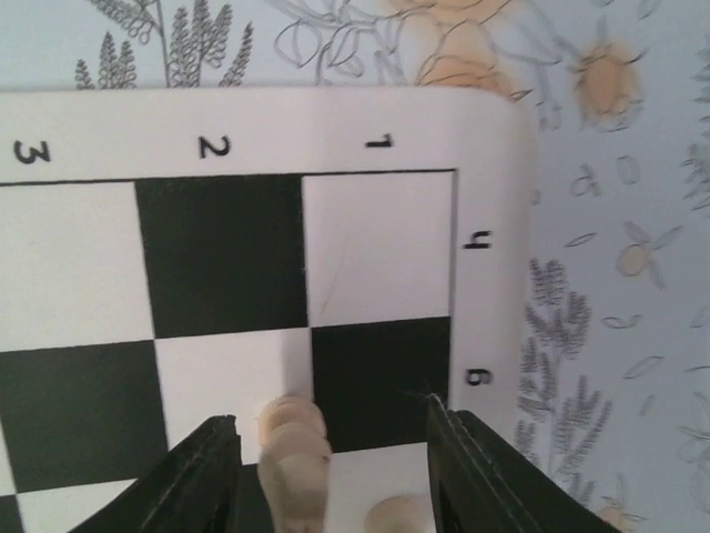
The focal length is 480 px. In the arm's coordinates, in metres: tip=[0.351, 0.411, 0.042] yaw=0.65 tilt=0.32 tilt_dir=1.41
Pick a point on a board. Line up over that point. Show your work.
Board: at (158, 258)
Spot straight below the gripper: (319, 379)
Gap right in the picture ≈ -0.036 m
Gap up in the picture ≈ 0.034 m
Picture right, in the arm's axes = (cos(yaw), sin(yaw)) = (cos(0.65), sin(0.65)) = (0.796, 0.605)
Picture up, in the arm's axes = (-sin(yaw), cos(yaw)) = (-0.605, 0.796)
Move = gap right × picture right + gap up × picture up = -0.036 × (0.796, 0.605) + 0.034 × (-0.605, 0.796) = (-0.049, 0.005) m
New position = tip + move = (0.351, 0.411) + (-0.049, 0.005) = (0.302, 0.416) m
Length of the move = √((-0.049)² + 0.005²) = 0.049 m
Lined up to begin with (within 0.02 m)? 0.049 ≥ 0.02, so no
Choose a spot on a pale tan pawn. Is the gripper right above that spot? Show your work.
Pale tan pawn: at (295, 444)
Spot straight below the gripper: (319, 379)
Gap right in the picture ≈ -0.009 m
Gap up in the picture ≈ -0.003 m
Picture right, in the arm's axes = (cos(yaw), sin(yaw)) = (cos(0.65), sin(0.65)) = (0.796, 0.605)
Picture up, in the arm's axes = (-sin(yaw), cos(yaw)) = (-0.605, 0.796)
Move = gap right × picture right + gap up × picture up = -0.009 × (0.796, 0.605) + (-0.003) × (-0.605, 0.796) = (-0.005, -0.008) m
New position = tip + move = (0.351, 0.411) + (-0.005, -0.008) = (0.346, 0.403) m
Length of the move = √((-0.005)² + (-0.008)²) = 0.009 m
Lined up (within 0.02 m)? 0.009 < 0.02, so yes
